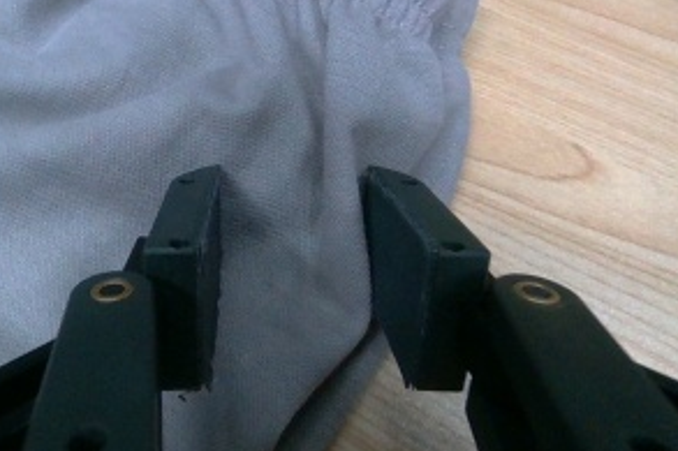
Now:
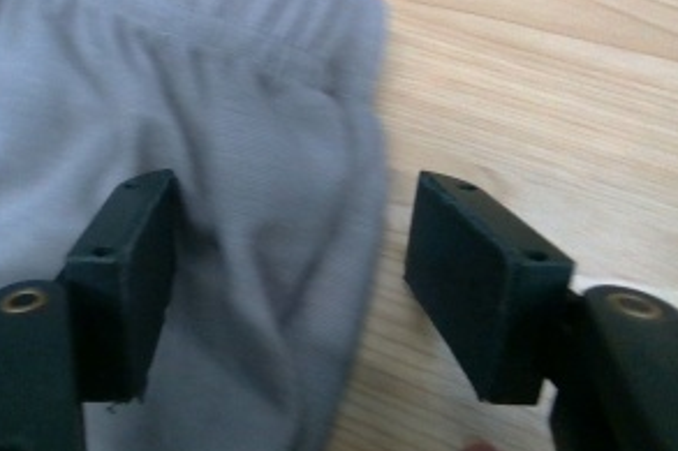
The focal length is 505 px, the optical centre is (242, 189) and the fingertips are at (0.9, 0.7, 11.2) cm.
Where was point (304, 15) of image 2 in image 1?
out of view
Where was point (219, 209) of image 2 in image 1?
[328, 127]
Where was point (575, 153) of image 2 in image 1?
[669, 146]
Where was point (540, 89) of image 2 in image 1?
[638, 83]
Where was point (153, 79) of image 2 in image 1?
[273, 12]
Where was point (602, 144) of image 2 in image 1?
out of view
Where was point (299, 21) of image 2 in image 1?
out of view
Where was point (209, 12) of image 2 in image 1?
out of view
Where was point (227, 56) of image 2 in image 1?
out of view
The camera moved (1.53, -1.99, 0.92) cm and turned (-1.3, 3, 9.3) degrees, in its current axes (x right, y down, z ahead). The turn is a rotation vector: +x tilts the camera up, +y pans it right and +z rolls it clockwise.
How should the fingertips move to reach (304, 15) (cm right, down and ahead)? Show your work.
Match in image 1: out of view, so can't triangulate
Estimated depth ≈ 12.4 cm
Right of the camera = (x − centre x) × depth ÷ focal length = (304 − 242) × 12.4 ÷ 505 = 1.5 cm
Down from the camera = (y − centre y) × depth ÷ focal length = (15 − 189) × 12.4 ÷ 505 = -4.3 cm
Offset = (right, down, depth) − fingertips = (1.5, -4.3, 12.4) − (0.9, 0.7, 11.2) = (0.6, -5.0, 1.2) cm
Between the fingers? no
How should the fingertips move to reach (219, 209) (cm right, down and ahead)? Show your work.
Match in image 1: (328, 127)
Lens distortion: small
With the camera's turn undone = (328, 127) rotated by (1.3, -3, -9.3) degrees = (289, 105)
Shift in y = 105 − 209 = -104 px
Pixels from centre = 105 − 189 = -84 px
Depth = (focal length × move down − pixels from centre × move ahead) ÷ shift = (505 × (-1.99) − (-84) × 0.92) ÷ (-104) = (-1004.95 − (-77.28)) ÷ (-104) = -927.67 ÷ (-104) = 8.9 cm
Right of the camera = (x − centre x) × depth ÷ focal length = (219 − 242) × 8.9 ÷ 505 = -0.4 cm
Down from the camera = (y − centre y) × depth ÷ focal length = (209 − 189) × 8.9 ÷ 505 = 0.4 cm
Offset = (right, down, depth) − fingertips = (-0.4, 0.4, 8.9) − (0.9, 0.7, 11.2) = (-1.3, -0.3, -2.3) cm
Between the fingers? maybe
